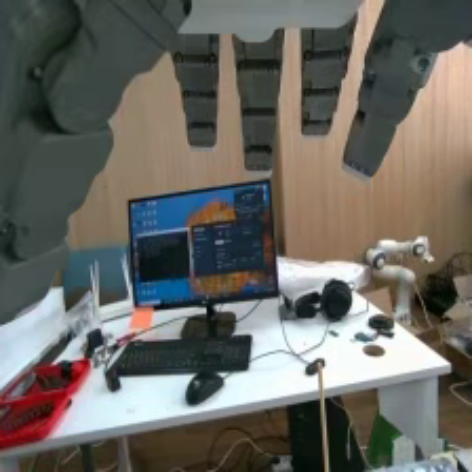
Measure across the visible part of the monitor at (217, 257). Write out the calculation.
Actual size ~ 53.7 cm
Edges: (131, 264), (274, 253)
Apparent size = sqrt((274 - 131)**2 + (264 - 253)**2) = 143 px
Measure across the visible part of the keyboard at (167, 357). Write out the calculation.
Actual size ~ 43.0 cm
Edges: (116, 361), (249, 352)
Apparent size = sqrt((249 - 116)**2 + (361 - 352)**2) = 133 px
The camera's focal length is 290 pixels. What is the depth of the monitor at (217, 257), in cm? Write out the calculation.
Depth = focal length * actual size / apparent size = 290 * 53.7 / 143 = 108.9 cm
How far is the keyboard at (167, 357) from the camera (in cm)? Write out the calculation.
Depth = focal length * actual size / apparent size = 290 * 43.0 / 133 = 93.8 cm
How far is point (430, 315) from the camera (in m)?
2.675
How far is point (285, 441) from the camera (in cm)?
162.0
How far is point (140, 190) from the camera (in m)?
2.625
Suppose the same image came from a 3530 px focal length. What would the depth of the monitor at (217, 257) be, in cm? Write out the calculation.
Depth = focal length * actual size / apparent size = 3530 * 53.7 / 143 = 1325.6 cm
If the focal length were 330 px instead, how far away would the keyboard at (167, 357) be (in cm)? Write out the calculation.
Depth = focal length * actual size / apparent size = 330 * 43.0 / 133 = 106.7 cm
